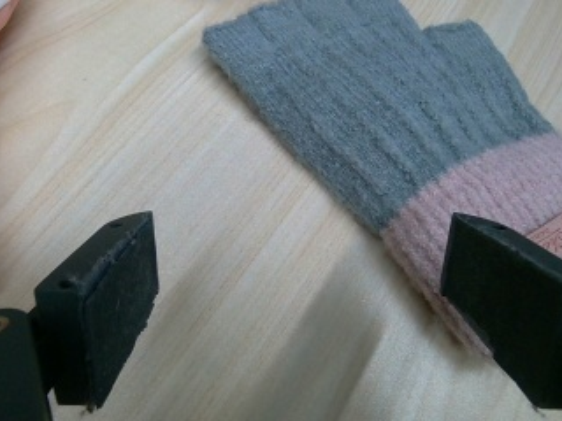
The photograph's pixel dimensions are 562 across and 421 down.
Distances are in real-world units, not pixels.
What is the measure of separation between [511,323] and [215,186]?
0.09m

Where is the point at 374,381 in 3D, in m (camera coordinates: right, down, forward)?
(0.028, 0.051, 0.114)

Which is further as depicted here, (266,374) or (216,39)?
(216,39)

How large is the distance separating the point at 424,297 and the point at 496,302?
5.1cm

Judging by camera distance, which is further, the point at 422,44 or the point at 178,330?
the point at 422,44

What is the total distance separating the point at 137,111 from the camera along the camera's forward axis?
14.0 cm

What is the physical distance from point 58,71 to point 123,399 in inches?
4.72

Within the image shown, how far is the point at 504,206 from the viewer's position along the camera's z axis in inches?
4.86

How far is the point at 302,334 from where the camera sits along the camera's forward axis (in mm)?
117

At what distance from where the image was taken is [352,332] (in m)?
0.12

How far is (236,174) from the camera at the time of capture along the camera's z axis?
0.444 ft

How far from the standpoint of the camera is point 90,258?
0.223 ft

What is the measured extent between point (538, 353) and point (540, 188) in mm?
79

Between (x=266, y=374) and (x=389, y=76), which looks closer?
(x=266, y=374)

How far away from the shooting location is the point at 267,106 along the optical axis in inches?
5.54

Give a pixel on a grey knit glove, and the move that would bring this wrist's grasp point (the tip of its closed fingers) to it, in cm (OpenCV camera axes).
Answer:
(387, 114), offset (3.2, -4.1, 2.1)

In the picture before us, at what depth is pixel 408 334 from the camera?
0.12m

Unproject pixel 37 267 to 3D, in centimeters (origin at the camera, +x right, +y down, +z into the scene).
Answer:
(-7.5, 1.8, 11.4)
